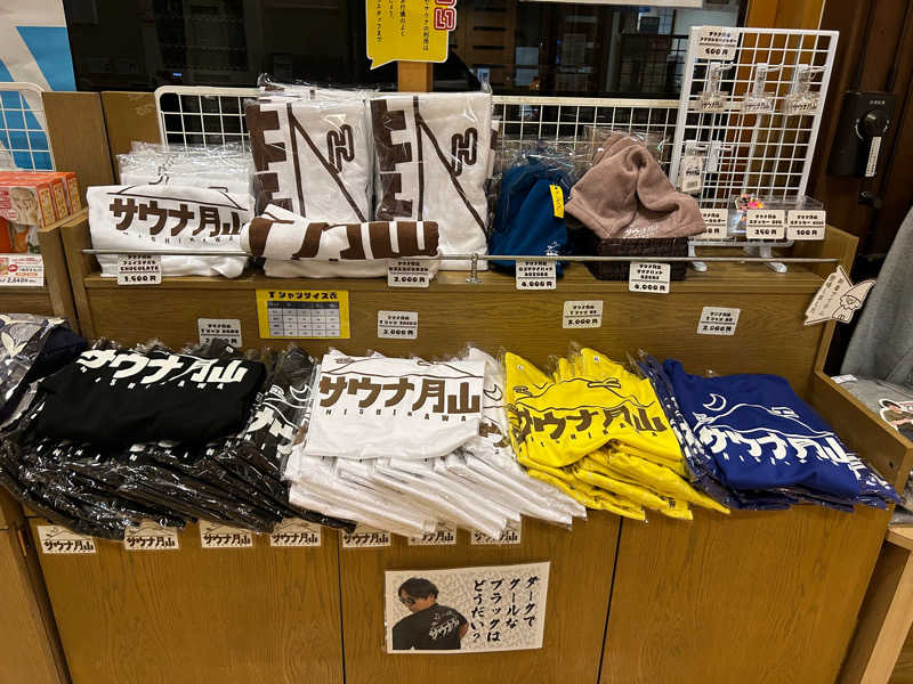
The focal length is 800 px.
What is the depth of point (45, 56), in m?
2.124
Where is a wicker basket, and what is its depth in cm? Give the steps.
Pixel: (631, 251)
Edges: (574, 251), (686, 255)
Size in pixels = √((686 − 574)² + (255 − 251)²) = 112 px
True size ≈ 22.8 cm
Distance from the camera = focal length × true size / size in pixels = 800 × 22.8 / 112 = 162.9 cm
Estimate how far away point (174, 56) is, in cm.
216.4
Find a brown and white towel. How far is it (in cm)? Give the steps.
Pixel: (334, 244)
Edges: (241, 244), (437, 244)
Size in pixels = 437 − 241 = 196 px
True size ≈ 37.2 cm
Distance from the camera = focal length × true size / size in pixels = 800 × 37.2 / 196 = 151.8 cm
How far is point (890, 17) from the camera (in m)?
1.926
